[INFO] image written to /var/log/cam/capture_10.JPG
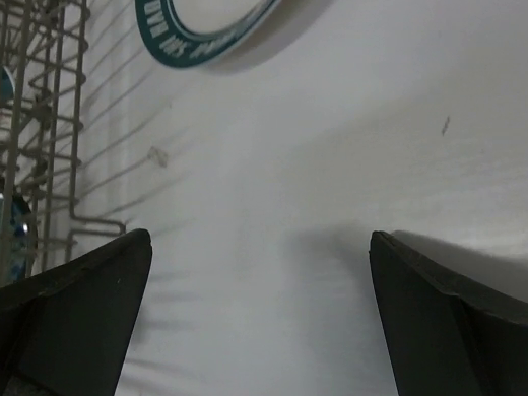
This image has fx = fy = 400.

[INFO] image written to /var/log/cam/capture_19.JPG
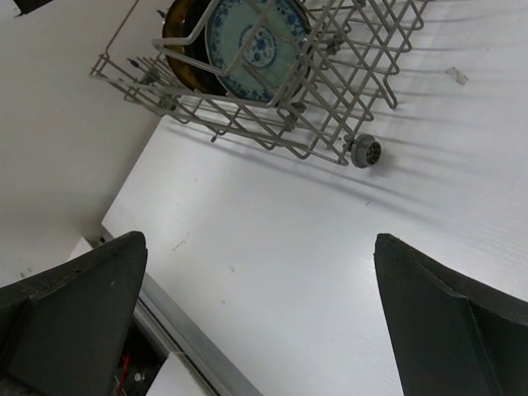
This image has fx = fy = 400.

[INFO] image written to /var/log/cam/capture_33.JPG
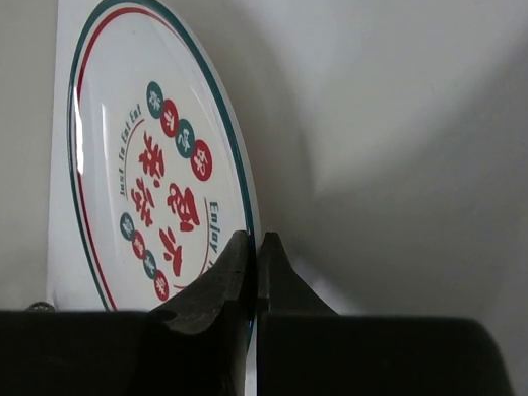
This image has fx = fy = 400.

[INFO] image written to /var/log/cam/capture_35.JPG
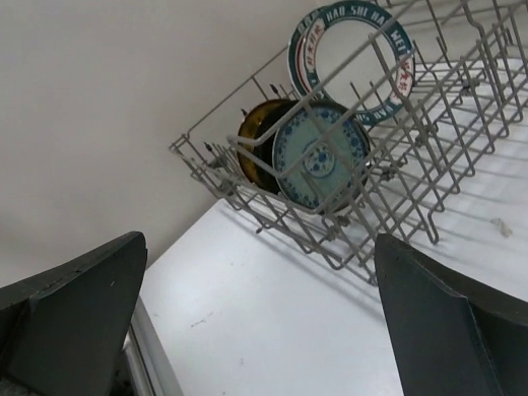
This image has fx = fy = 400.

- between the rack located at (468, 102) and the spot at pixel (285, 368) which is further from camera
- The rack located at (468, 102)
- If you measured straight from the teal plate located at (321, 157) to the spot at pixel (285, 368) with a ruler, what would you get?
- 10.4in
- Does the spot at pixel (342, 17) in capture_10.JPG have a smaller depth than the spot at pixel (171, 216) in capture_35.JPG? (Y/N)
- Y
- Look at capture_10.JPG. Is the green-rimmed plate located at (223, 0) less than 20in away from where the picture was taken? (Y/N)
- Y
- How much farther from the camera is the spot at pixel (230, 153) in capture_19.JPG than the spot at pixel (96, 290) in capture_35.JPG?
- 19.3in
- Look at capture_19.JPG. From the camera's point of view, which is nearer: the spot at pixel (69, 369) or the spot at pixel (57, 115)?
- The spot at pixel (69, 369)
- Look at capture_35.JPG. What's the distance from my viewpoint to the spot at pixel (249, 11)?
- 31.1in
